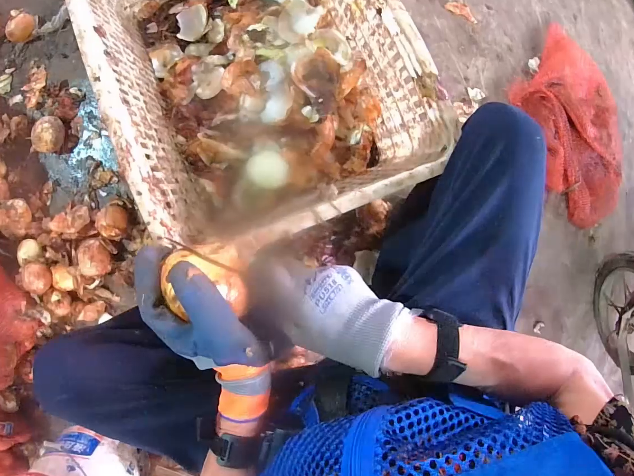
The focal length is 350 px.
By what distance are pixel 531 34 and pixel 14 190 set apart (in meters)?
1.283

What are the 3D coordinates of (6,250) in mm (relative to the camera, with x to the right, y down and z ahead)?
(-714, 10, 557)

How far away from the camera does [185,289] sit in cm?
24.1

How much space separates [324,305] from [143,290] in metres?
0.155

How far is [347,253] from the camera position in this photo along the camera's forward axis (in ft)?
2.039

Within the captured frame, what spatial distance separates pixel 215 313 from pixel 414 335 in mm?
161

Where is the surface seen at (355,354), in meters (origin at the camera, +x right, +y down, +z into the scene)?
(0.033, 0.094, 0.269)

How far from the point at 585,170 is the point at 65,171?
1162 mm

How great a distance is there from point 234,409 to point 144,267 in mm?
154

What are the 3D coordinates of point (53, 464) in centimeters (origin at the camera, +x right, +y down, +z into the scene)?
(-52.4, 45.9, 43.0)

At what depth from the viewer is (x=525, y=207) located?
0.295 metres

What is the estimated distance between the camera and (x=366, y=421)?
0.208 meters

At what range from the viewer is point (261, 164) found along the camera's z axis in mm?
495

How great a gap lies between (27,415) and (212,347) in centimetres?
87.3

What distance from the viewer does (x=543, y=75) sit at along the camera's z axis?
598mm

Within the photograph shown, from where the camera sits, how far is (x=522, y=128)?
0.916 ft

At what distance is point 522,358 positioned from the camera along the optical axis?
0.239 meters

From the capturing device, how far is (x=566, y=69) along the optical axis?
61.5cm
